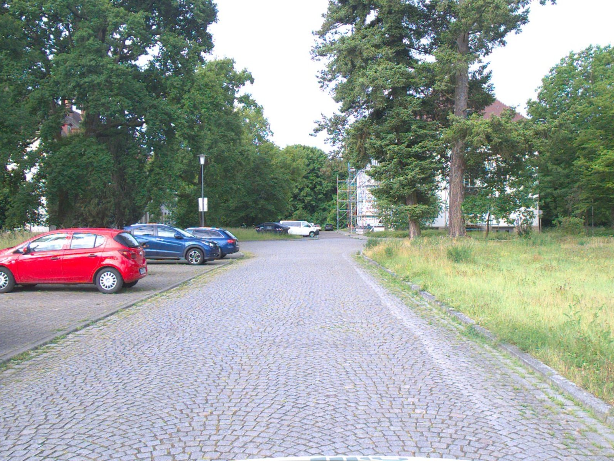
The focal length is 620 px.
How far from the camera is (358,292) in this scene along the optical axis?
13.7 meters

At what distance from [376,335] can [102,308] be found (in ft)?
19.8

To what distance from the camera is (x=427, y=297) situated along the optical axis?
42.9ft

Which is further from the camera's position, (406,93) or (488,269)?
(406,93)

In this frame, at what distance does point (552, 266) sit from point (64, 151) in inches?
1360

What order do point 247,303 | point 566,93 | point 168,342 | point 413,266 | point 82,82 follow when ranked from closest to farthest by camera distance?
point 168,342
point 247,303
point 413,266
point 82,82
point 566,93

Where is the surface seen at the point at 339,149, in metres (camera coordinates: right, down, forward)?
(2.16, -5.15, 41.25)

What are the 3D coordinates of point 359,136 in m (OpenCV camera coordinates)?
(3.14, -5.36, 37.12)

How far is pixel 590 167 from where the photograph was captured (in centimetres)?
3935

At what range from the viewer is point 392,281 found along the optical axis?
56.8ft

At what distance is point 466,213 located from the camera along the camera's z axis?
3545 centimetres

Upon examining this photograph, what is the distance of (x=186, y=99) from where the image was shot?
44.6m

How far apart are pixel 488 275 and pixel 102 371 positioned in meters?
10.9

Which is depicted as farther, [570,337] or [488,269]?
[488,269]

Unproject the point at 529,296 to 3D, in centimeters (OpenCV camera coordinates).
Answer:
(414, 116, 1140)

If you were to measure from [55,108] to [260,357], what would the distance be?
4617cm

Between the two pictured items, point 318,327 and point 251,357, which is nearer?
point 251,357

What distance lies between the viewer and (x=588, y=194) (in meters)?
42.8

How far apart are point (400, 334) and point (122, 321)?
4.80 metres

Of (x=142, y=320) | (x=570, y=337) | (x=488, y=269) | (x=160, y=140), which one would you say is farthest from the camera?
(x=160, y=140)

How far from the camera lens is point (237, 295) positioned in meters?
13.2

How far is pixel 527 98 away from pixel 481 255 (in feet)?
150

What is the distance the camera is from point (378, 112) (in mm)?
38920
